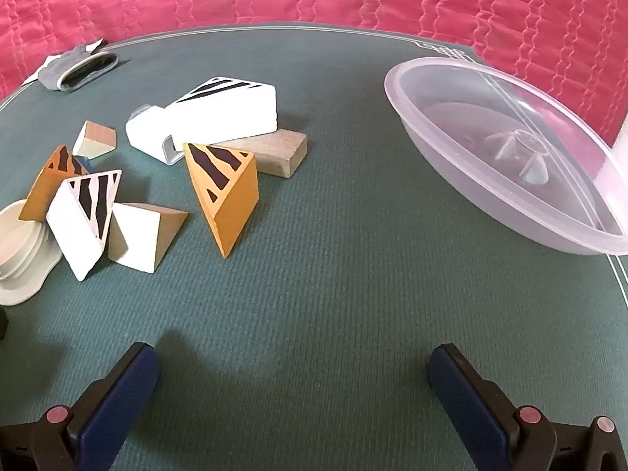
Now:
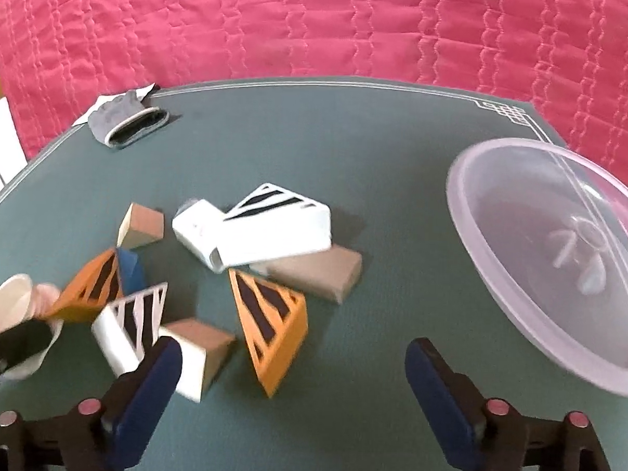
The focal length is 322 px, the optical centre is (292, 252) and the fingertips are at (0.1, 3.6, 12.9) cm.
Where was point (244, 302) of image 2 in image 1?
[197, 162]
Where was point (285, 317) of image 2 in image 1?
[237, 168]
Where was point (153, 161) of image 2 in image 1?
[104, 96]
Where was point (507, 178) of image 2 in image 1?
[443, 89]
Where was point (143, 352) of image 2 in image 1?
[96, 225]
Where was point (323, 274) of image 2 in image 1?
[271, 148]
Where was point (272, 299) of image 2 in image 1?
[223, 157]
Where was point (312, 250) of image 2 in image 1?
[260, 133]
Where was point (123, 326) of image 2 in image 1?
[78, 199]
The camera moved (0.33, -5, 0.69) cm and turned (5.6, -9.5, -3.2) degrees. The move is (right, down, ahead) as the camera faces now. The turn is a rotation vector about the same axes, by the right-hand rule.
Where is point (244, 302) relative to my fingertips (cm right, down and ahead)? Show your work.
Same point in image 1: (197, 162)
Lens distortion: small
Corrected for the turn = (197, 162) rotated by (-5.6, 9.5, 3.2) degrees = (258, 194)
Parallax in y = 194 - 302 = -108 px
Pixels from centre = 194 - 252 = -58 px
Depth = (focal length * move down - pixels from centre * move ahead) / parallax = (322 * (-5) - (-58) * 0.69) / (-108) = (-1610 - (-40.02)) / (-108) = -1569.98 / (-108) = 14.5 cm
Right of the camera = (x - centre x) * depth / focal length = (244 - 292) * 14.5 / 322 = -2.2 cm
Down from the camera = (y - centre y) * depth / focal length = (302 - 252) * 14.5 / 322 = 2.3 cm
From the fingertips = (right, down, depth) - fingertips = (-2.2, 2.3, 14.5) - (0.1, 3.6, 12.9) = (-2.3, -1.3, 1.6) cm
Between the fingers? no
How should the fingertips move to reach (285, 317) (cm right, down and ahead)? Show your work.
Same point in image 1: (237, 168)
Lens distortion: small
Corrected for the turn = (237, 168) rotated by (-5.6, 9.5, 3.2) degrees = (295, 200)
Parallax in y = 200 - 317 = -117 px
Pixels from centre = 200 - 252 = -52 px
Depth = (focal length * move down - pixels from centre * move ahead) / parallax = (322 * (-5) - (-52) * 0.69) / (-117) = (-1610 - (-35.88)) / (-117) = -1574.12 / (-117) = 13.5 cm
Right of the camera = (x - centre x) * depth / focal length = (285 - 292) * 13.5 / 322 = -0.3 cm
Down from the camera = (y - centre y) * depth / focal length = (317 - 252) * 13.5 / 322 = 2.7 cm
From the fingertips = (right, down, depth) - fingertips = (-0.3, 2.7, 13.5) - (0.1, 3.6, 12.9) = (-0.4, -0.9, 0.6) cm
Between the fingers? maybe
